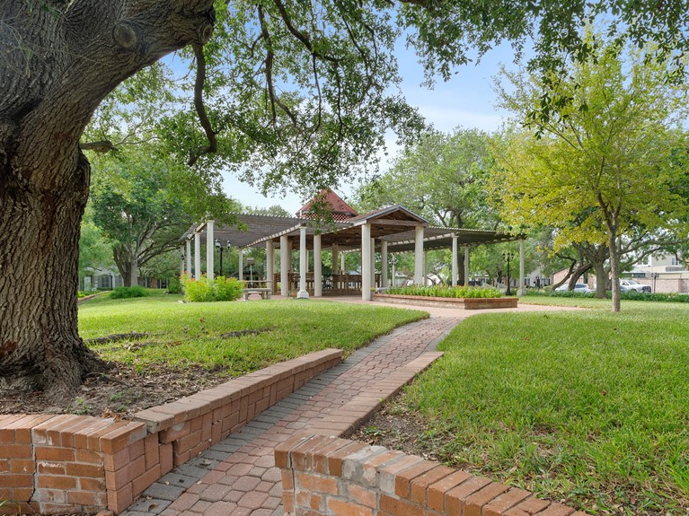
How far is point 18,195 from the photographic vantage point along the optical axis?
3813mm

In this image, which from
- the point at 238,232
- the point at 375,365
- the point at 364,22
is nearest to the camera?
the point at 375,365

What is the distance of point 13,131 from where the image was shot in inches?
147

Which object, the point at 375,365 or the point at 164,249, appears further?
the point at 164,249

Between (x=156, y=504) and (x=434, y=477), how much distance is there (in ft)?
6.09

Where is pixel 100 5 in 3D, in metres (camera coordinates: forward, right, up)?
(3.99, -2.01, 2.11)

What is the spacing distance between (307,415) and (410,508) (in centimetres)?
214

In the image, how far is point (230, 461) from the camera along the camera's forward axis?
11.0ft

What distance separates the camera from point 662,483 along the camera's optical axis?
6.58ft

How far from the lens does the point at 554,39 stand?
4.41m

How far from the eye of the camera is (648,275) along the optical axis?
55.1m

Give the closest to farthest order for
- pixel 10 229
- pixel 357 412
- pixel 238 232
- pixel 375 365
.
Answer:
pixel 357 412, pixel 10 229, pixel 375 365, pixel 238 232

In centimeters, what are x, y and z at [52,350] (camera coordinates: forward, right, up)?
(404, -233, -74)

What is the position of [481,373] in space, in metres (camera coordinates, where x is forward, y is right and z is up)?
(4.05, 1.25, -1.05)

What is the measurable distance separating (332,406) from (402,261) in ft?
131

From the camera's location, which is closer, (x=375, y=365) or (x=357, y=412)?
(x=357, y=412)

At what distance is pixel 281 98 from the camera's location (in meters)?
9.18

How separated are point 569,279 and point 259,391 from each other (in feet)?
99.0

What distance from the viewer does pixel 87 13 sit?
13.0 ft

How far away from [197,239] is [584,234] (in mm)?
15394

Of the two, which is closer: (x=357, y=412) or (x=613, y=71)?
(x=357, y=412)

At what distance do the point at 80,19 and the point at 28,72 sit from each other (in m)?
0.60

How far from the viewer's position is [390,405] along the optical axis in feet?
11.8
